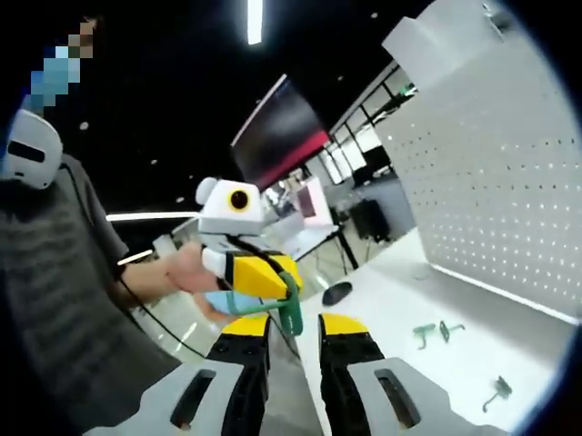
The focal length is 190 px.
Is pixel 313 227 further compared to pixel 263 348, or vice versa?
pixel 313 227

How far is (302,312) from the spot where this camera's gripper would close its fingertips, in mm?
464

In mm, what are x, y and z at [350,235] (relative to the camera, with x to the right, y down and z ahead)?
(1006, 192, 3376)

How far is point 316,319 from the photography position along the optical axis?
477mm

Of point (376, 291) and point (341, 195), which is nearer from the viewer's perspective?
point (376, 291)

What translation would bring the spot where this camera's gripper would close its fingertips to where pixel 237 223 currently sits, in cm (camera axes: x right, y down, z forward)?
(-7.7, -5.7, 9.0)

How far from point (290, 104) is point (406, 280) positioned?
0.701 m

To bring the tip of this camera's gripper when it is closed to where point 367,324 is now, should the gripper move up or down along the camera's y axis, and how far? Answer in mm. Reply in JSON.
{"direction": "down", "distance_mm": 163}

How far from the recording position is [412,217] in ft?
6.556

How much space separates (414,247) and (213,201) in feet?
1.927

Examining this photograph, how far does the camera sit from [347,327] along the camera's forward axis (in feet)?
0.275

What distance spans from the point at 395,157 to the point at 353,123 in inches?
197.39

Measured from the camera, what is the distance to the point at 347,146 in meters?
5.104

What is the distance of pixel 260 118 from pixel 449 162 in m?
0.762

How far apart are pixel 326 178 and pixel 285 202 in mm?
1524

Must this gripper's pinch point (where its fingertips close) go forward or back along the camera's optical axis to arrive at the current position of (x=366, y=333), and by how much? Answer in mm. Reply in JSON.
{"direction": "back", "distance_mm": 52}

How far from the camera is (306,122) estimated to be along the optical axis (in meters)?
0.625

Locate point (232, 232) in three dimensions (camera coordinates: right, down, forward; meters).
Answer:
(-0.072, 0.008, 0.216)

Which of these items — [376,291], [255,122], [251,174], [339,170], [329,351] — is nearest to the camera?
[329,351]

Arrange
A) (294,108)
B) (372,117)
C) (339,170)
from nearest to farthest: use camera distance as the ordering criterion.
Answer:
(294,108)
(372,117)
(339,170)

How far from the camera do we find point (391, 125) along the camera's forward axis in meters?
0.310

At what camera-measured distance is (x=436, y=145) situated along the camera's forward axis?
234 millimetres

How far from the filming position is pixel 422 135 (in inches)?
9.97

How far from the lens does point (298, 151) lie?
0.711 meters

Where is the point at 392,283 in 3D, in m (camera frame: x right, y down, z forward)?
(0.257, 0.155, 0.445)

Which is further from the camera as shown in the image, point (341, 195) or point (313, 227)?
point (341, 195)

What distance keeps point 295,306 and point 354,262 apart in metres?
0.950
